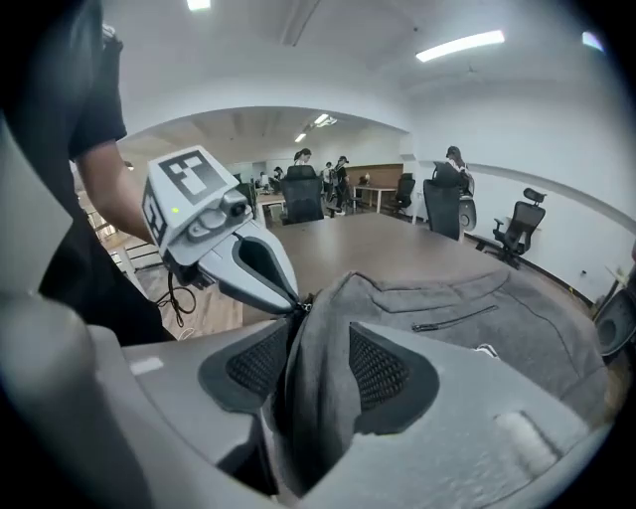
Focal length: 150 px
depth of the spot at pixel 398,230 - 63.6 cm.
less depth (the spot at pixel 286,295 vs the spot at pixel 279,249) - The spot at pixel 286,295.
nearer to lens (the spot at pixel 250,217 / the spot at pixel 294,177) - The spot at pixel 250,217.
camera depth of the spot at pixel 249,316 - 25.8 cm.
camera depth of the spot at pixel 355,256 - 44.2 cm.
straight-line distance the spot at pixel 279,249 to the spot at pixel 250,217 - 5.2 cm.
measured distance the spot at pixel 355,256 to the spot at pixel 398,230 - 34.1 cm.
